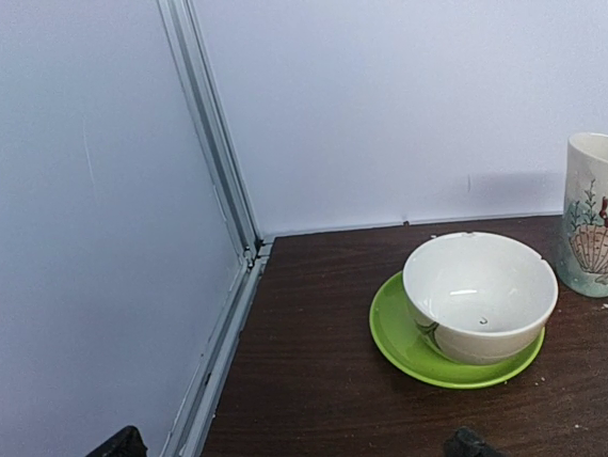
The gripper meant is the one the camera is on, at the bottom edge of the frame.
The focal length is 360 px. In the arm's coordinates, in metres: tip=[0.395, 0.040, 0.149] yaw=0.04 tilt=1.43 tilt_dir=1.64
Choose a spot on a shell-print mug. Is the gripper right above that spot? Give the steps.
Shell-print mug: pixel (589, 266)
Spot straight below the gripper: below the picture
Gap right in the picture ≈ 0.255 m
Gap up in the picture ≈ 0.165 m
Picture right, in the arm's axes = (cos(yaw), sin(yaw)) = (cos(0.04), sin(0.04)) = (0.999, 0.040)
Picture up, in the arm's axes = (-sin(yaw), cos(yaw)) = (-0.040, 0.999)
Move = gap right × picture right + gap up × picture up = 0.255 × (0.999, 0.040) + 0.165 × (-0.040, 0.999) = (0.248, 0.175) m
Target = tip + move = (0.395, 0.040) + (0.248, 0.175) = (0.643, 0.215) m
Length of the move = √(0.248² + 0.175²) = 0.304 m
Lined up (within 0.02 m)? 0.304 ≥ 0.02, so no
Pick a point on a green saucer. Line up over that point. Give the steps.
Green saucer: pixel (400, 342)
Spot straight below the gripper: below the picture
Gap right in the picture ≈ 0.060 m
Gap up in the picture ≈ 0.148 m
Picture right, in the arm's axes = (cos(yaw), sin(yaw)) = (cos(0.04), sin(0.04)) = (0.999, 0.040)
Picture up, in the arm's axes = (-sin(yaw), cos(yaw)) = (-0.040, 0.999)
Move = gap right × picture right + gap up × picture up = 0.060 × (0.999, 0.040) + 0.148 × (-0.040, 0.999) = (0.054, 0.150) m
Target = tip + move = (0.395, 0.040) + (0.054, 0.150) = (0.449, 0.190) m
Length of the move = √(0.054² + 0.150²) = 0.159 m
Lined up before the move (within 0.02 m)? 0.159 ≥ 0.02, so no
